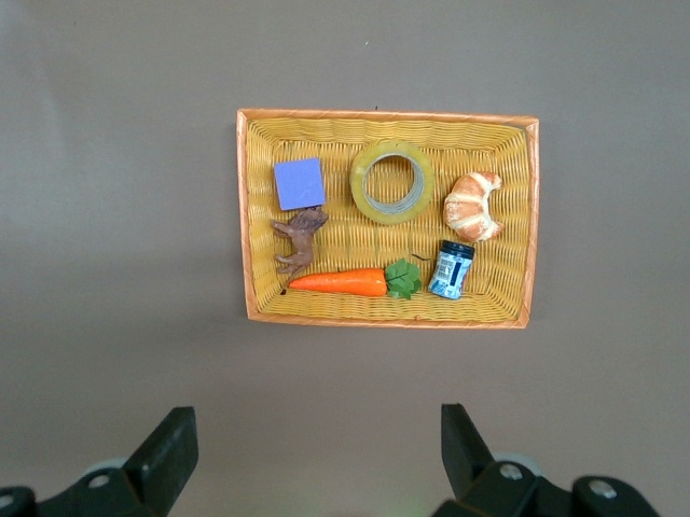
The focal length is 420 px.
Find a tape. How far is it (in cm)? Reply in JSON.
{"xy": [396, 212], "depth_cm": 58.5}
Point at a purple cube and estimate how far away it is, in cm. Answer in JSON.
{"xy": [298, 178], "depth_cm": 54.1}
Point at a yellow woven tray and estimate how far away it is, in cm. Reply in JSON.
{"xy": [499, 144], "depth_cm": 57.1}
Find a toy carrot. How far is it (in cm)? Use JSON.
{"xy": [399, 280], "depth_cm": 59.9}
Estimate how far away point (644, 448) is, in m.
0.67
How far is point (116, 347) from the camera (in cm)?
64.2
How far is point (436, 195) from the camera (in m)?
0.61
